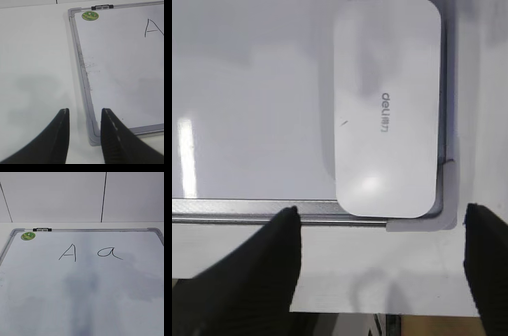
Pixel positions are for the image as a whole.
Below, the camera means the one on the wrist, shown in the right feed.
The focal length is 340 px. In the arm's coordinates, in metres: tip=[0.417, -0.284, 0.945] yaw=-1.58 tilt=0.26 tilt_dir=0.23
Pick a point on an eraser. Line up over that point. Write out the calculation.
Eraser: at (387, 112)
Spot straight below the gripper: (387, 173)
Offset right in the image ≈ 0.000 m
Offset up in the image ≈ 0.037 m
Image right, in the arm's axes = (cos(yaw), sin(yaw)) = (cos(-1.58), sin(-1.58)) = (-0.009, -1.000)
Image up, in the arm's axes = (-sin(yaw), cos(yaw)) = (1.000, -0.009)
Move = offset right × image right + offset up × image up = 0.000 × (-0.009, -1.000) + 0.037 × (1.000, -0.009) = (0.037, 0.000) m
Target = tip + move = (0.417, -0.284) + (0.037, 0.000) = (0.454, -0.284) m
Length of the move = √(0.037² + 0.000²) = 0.037 m
Lined up already (within 0.02 m)? 0.037 ≥ 0.02, so no
